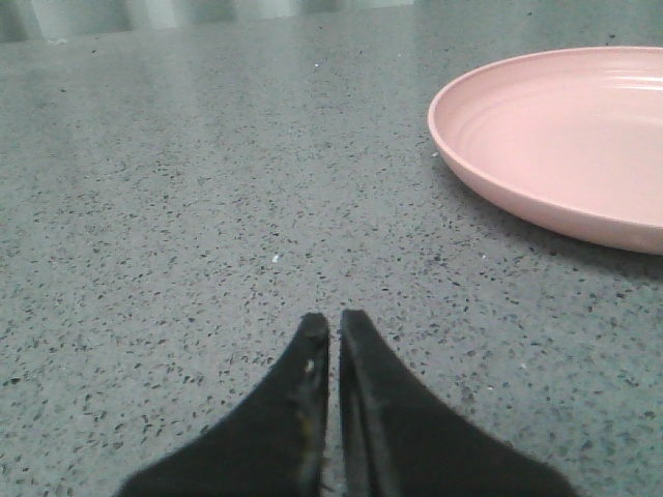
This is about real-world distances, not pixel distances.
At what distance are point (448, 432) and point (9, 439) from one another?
6.12 inches

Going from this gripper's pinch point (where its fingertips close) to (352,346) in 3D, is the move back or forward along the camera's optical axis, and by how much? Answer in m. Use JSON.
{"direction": "back", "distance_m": 0.022}

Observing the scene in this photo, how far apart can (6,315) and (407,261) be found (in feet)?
0.547

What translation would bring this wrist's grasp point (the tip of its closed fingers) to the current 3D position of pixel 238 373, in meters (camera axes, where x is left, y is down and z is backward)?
(0.031, 0.016, -0.058)

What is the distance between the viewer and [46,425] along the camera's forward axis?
16.4 cm

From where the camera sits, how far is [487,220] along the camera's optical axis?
0.234 metres

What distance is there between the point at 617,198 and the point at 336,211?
129 mm

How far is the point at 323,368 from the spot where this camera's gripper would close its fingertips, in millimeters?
29

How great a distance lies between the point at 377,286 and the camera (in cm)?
20.4

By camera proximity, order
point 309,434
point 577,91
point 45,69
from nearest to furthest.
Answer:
point 309,434
point 577,91
point 45,69

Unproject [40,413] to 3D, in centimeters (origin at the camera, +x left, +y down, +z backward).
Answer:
(9.5, 6.1, -16.8)

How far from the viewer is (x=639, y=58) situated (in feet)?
1.035

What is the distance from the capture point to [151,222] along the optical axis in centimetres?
26.1

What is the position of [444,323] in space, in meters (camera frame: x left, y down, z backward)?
(-0.041, 0.034, -0.184)

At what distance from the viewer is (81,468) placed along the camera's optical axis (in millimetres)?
151

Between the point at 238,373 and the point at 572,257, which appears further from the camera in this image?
the point at 572,257

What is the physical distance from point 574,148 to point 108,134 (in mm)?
305

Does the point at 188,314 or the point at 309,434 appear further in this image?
the point at 188,314

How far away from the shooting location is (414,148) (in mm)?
302

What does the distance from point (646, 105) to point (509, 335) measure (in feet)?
0.678

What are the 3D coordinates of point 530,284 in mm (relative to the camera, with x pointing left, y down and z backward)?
(-76, 22, -197)

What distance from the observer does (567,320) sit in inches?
7.09

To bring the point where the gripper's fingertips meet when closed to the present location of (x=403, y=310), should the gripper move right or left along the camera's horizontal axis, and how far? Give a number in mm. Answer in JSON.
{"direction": "right", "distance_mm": 27}

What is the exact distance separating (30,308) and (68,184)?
113 mm

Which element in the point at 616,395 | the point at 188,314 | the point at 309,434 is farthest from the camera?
the point at 188,314

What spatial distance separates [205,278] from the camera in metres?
0.219

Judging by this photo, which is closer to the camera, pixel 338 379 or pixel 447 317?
pixel 338 379
